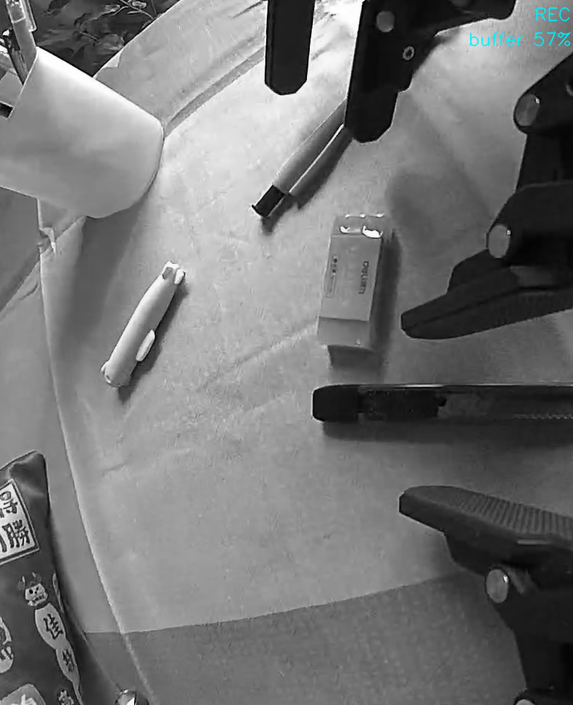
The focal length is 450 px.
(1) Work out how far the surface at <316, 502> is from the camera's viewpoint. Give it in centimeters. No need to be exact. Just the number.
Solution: 16
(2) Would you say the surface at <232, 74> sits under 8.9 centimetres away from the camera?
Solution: no
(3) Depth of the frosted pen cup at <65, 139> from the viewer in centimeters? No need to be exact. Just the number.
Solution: 18
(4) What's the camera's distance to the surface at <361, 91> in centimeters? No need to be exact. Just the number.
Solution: 12
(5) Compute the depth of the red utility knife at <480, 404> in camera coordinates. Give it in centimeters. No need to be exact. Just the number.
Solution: 13
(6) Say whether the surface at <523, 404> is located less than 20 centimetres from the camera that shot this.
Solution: yes
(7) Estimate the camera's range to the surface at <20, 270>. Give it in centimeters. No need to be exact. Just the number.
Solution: 30
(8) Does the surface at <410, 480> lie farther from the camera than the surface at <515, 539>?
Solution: yes
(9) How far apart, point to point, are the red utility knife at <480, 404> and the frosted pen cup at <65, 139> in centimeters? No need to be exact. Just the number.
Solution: 21
